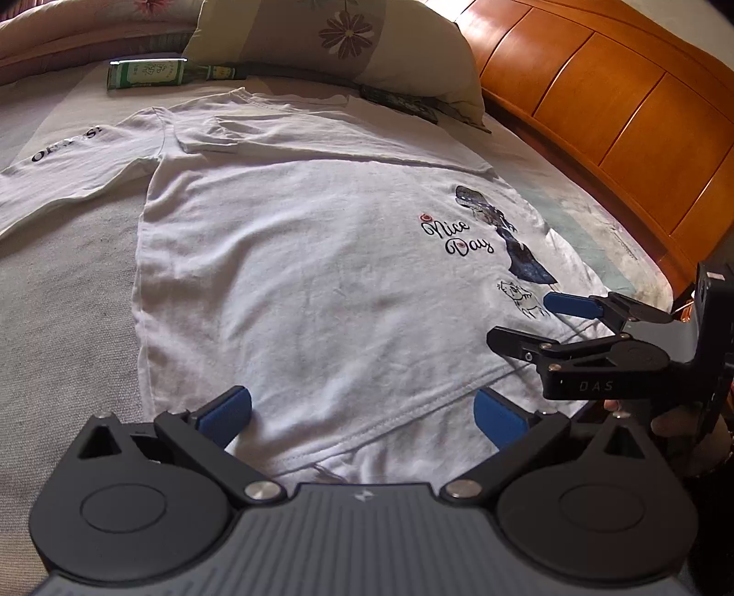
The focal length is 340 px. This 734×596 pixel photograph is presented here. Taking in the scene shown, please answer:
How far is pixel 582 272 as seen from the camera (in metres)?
0.367

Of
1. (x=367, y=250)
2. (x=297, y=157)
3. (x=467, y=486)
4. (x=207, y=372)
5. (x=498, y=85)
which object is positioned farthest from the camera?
(x=498, y=85)

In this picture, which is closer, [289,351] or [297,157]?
[289,351]

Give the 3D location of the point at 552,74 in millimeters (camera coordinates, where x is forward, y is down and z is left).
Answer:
(709, -686, -553)

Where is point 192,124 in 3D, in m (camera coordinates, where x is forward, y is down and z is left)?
(0.297, -0.199, 0.183)

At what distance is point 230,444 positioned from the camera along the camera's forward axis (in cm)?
13.3

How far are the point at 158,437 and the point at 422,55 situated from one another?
2.498 ft

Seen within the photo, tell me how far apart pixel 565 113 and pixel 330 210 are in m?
0.881

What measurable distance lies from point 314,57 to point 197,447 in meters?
0.660

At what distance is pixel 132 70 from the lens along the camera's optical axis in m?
0.334

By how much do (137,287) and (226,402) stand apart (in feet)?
0.320

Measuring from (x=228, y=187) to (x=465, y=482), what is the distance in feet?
0.868

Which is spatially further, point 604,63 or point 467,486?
point 604,63

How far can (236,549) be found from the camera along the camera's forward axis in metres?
0.044

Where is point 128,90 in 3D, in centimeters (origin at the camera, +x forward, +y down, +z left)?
(35.0, -33.8, 36.1)

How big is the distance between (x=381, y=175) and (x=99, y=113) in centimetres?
37.6

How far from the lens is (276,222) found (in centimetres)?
23.6

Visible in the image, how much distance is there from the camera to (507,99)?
85.8 centimetres

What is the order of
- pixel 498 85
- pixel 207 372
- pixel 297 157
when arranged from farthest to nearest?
1. pixel 498 85
2. pixel 297 157
3. pixel 207 372

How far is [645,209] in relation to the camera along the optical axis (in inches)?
23.38

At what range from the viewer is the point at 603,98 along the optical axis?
60.8 centimetres

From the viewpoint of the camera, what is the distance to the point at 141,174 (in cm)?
22.9

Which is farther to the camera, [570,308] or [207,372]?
[570,308]
